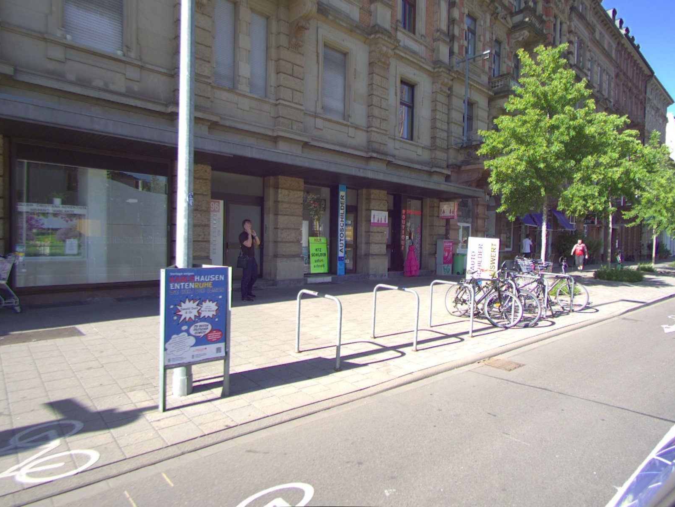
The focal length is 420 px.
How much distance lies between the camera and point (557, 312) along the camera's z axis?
9.25 meters

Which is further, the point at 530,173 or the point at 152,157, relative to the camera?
the point at 530,173

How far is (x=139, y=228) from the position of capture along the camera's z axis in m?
9.30

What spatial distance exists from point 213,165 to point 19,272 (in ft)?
15.6

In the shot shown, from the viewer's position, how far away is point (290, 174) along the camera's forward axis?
476 inches

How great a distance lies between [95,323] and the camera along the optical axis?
21.9 ft

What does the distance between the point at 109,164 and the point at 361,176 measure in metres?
6.56

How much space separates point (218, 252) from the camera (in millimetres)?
11289

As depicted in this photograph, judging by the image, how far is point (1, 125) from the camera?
280 inches

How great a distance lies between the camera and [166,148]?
8688mm

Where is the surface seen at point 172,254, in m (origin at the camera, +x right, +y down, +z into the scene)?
(-3.98, 0.01, 10.02)

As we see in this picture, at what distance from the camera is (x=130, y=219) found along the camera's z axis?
9.05 m

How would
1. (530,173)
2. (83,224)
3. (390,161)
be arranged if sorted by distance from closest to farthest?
(83,224), (530,173), (390,161)

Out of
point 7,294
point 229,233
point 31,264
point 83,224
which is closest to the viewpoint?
point 7,294

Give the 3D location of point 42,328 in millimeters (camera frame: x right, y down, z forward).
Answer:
(-4450, 1093, 6258)

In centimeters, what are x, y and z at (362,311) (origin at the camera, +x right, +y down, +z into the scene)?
(52, 115, 864)

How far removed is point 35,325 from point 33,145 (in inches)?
140

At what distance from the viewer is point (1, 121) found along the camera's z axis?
22.0ft

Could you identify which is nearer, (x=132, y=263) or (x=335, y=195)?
(x=132, y=263)

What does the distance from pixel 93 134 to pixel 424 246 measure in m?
13.0

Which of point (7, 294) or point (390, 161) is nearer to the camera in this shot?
point (7, 294)

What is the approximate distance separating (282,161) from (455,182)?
10.4 metres

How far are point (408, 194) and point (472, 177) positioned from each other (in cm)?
346
